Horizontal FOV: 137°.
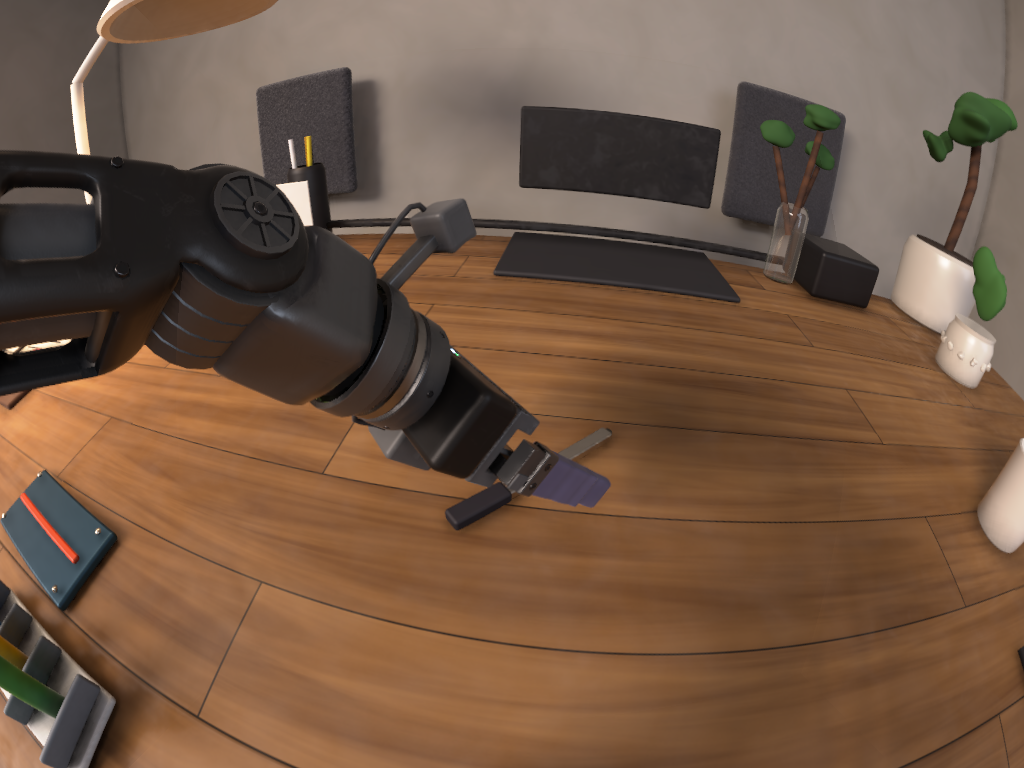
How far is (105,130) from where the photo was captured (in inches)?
55.78

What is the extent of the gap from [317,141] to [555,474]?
1.843 meters

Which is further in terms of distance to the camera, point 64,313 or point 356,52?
point 356,52

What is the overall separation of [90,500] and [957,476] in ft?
3.407

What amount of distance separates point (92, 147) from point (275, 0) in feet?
7.126

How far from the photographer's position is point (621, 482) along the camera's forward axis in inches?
14.27

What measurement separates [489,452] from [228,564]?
0.248m

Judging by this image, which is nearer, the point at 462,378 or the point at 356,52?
the point at 462,378

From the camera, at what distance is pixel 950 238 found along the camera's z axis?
63.3 cm

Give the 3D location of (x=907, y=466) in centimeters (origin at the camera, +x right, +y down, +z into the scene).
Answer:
(48.3, 10.1, 35.8)

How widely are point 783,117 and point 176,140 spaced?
9.835 ft

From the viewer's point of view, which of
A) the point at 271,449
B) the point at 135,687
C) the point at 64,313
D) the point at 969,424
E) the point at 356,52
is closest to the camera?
the point at 64,313

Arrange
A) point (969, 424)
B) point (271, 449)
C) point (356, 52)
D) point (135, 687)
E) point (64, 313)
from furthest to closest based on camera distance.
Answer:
point (356, 52), point (969, 424), point (271, 449), point (135, 687), point (64, 313)

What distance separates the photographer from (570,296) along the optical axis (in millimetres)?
685

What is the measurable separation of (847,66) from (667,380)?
1.931m

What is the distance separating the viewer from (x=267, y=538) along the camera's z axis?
296 millimetres

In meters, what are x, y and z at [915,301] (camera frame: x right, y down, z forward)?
(1.011, -0.207, 0.719)

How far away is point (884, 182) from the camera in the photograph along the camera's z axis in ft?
4.278

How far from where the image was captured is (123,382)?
462 millimetres

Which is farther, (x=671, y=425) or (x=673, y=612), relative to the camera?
(x=671, y=425)

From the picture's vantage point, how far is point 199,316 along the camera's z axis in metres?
0.117

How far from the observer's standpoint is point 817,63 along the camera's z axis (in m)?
1.103

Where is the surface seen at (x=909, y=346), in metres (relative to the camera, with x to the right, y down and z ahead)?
(0.836, -0.079, 0.623)
